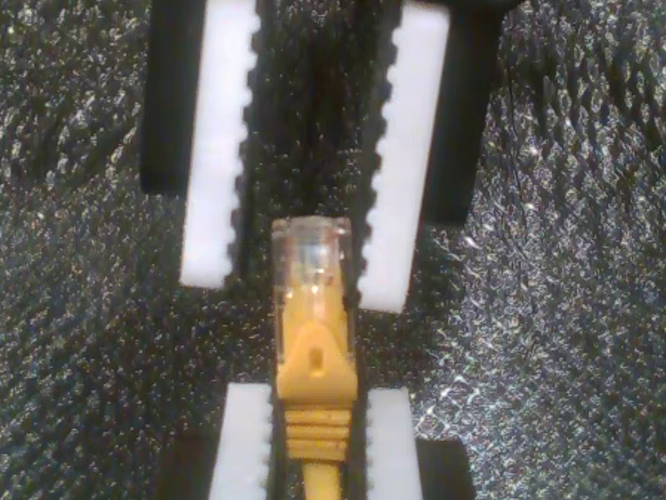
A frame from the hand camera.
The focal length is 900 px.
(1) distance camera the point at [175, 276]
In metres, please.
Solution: 0.380 m
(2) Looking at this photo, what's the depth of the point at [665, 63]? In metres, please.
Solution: 0.378 m
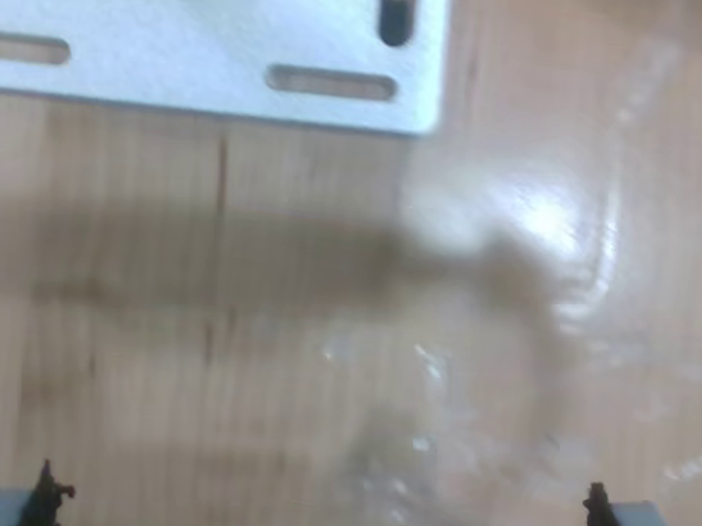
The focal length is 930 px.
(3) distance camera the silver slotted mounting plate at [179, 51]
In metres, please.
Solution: 0.215 m
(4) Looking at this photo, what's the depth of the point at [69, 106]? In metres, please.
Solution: 0.218 m
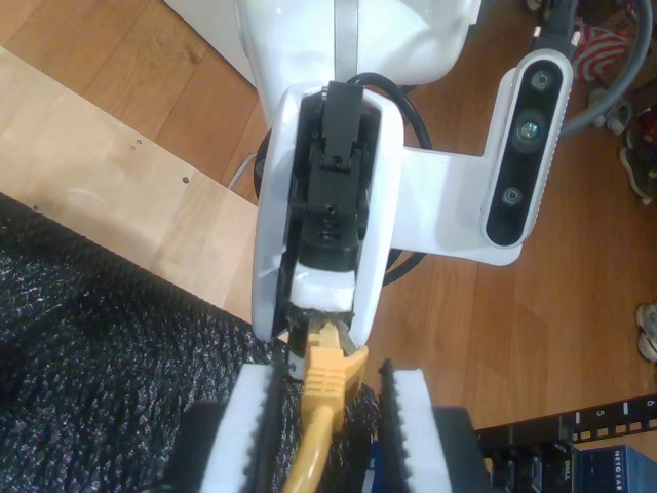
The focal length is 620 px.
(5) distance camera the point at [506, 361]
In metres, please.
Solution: 2.246 m
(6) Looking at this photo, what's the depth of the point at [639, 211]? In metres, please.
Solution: 3.423 m
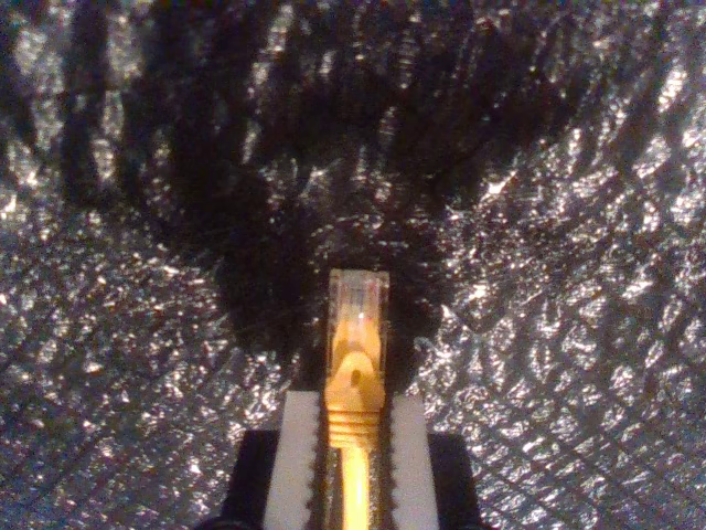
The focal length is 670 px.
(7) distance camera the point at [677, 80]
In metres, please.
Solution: 0.123 m
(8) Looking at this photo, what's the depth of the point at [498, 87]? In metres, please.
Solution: 0.120 m
